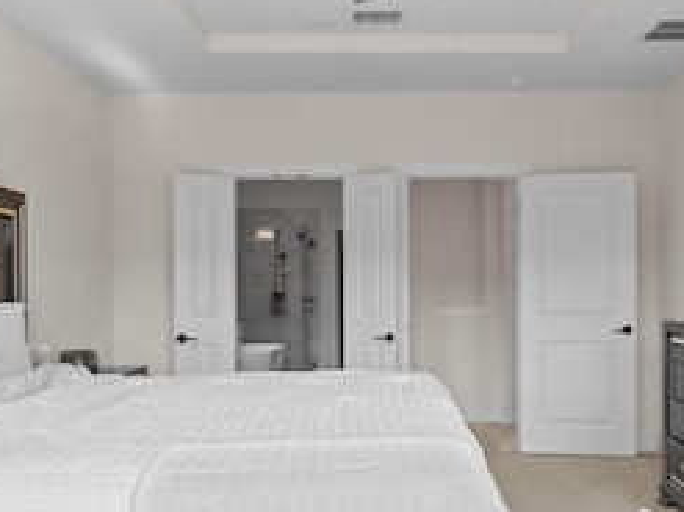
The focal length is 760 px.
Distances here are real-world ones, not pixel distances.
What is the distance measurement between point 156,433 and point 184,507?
1.68 feet

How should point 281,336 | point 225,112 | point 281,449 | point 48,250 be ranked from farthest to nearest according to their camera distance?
point 281,336 → point 225,112 → point 48,250 → point 281,449

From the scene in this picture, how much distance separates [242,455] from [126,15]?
113 inches

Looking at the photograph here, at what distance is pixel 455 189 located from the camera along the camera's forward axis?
274 inches

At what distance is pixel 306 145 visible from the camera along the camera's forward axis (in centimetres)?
557

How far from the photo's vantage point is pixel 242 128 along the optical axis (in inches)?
221

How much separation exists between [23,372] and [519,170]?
356 cm

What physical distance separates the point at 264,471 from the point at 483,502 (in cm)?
53

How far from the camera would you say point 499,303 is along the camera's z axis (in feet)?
22.2

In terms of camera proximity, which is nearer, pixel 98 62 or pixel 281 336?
pixel 98 62

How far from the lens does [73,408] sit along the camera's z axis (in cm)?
270

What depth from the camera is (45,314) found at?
452 centimetres

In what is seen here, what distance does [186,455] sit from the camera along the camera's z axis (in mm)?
1936

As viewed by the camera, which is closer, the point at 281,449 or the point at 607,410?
the point at 281,449

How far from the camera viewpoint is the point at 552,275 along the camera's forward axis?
17.4ft

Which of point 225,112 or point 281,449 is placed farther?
point 225,112

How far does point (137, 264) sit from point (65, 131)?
1.18 metres

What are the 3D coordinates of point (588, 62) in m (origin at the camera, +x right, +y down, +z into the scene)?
(1.59, -1.23, 4.77)

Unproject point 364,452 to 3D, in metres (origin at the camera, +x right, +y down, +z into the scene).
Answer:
(0.07, 0.51, 1.93)

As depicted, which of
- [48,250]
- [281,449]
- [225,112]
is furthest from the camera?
[225,112]

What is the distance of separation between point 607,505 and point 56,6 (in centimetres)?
386

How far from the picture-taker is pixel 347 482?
1776 millimetres

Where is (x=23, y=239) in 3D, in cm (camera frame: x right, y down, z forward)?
(-162, -7, 407)
